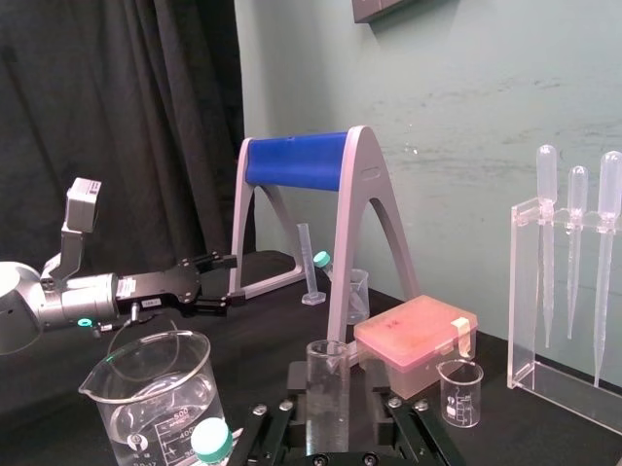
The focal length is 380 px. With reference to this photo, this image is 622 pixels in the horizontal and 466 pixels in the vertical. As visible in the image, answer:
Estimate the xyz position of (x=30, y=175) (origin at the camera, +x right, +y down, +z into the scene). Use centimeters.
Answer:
(-81.0, -16.6, 110.8)

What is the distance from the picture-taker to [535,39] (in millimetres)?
587

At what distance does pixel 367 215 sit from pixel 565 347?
21.56 inches

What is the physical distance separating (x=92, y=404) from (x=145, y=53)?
91.5 cm

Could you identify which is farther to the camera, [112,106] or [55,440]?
[112,106]

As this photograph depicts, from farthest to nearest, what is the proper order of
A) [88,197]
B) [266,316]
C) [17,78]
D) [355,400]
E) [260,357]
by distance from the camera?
[17,78] → [266,316] → [260,357] → [355,400] → [88,197]

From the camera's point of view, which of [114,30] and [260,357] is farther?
[114,30]

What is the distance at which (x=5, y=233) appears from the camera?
1.115 m

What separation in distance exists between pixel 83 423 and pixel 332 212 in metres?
0.875

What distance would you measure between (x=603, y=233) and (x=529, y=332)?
0.136 metres

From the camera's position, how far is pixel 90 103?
112.1 cm

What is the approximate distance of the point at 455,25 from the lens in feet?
2.266

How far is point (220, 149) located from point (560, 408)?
0.894 metres

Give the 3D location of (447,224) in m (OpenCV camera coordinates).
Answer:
(0.293, -0.019, 0.821)

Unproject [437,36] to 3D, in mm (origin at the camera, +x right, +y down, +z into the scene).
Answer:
(240, -373, 726)

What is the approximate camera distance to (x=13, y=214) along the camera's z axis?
3.650 ft

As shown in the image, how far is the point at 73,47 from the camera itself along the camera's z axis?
1.080 metres

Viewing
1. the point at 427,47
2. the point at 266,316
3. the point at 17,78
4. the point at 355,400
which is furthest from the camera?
the point at 17,78

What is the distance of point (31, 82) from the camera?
3.486 ft

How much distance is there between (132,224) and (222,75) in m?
0.545

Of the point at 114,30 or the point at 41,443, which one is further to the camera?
the point at 114,30

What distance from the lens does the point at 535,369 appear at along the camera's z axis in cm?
39.8

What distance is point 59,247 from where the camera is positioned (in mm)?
1176
